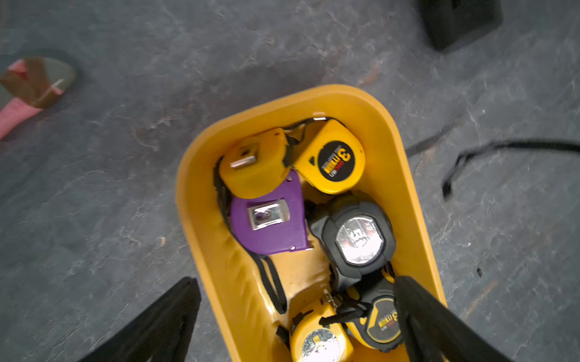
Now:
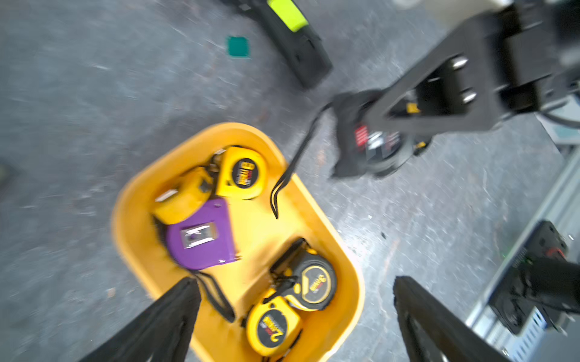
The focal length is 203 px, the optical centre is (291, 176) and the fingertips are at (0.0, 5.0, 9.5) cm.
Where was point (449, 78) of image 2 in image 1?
out of view
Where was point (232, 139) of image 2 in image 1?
[338, 107]
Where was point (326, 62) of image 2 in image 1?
[496, 11]
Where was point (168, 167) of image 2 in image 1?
[252, 121]
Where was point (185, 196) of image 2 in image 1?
[263, 170]
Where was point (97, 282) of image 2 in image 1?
[151, 226]
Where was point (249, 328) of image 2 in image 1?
[294, 342]
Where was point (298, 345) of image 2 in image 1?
out of view
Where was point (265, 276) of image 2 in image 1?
[320, 283]
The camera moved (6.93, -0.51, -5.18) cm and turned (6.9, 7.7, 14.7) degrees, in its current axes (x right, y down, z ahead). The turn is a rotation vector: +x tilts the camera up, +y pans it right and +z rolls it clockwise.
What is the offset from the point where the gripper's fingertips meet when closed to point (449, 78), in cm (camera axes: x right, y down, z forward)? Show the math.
In image 1: out of view, so can't triangulate
Estimated depth ≈ 13.5 cm
Right of the camera ≈ 10.5 cm
Down from the camera ≈ -6.1 cm
Offset = (right, down, depth) - fingertips = (10.5, -6.1, 13.5) - (0.0, 5.0, 9.5) = (10.5, -11.1, 4.0) cm
Between the fingers? no
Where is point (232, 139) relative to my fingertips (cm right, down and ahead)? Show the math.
In image 1: (338, 107)
Lens distortion: small
With the camera's turn undone = (338, 107) rotated by (-6.9, -7.7, -14.7) degrees = (294, 128)
Shift in x = 294 - 232 = 62 px
Pixels from centre = 294 - 291 = 3 px
Depth = (focal length · move right - pixels from centre · move ahead) / shift = (203 · 6.93 - 3 · (-5.18)) / 62 = (1406.79 - (-15.54)) / 62 = 1422.33 / 62 = 22.9 cm
Right of the camera ≈ -6.5 cm
Down from the camera ≈ -4.0 cm
Offset = (right, down, depth) - fingertips = (-6.5, -4.0, 22.9) - (0.0, 5.0, 9.5) = (-6.5, -9.0, 13.4) cm
Between the fingers? no
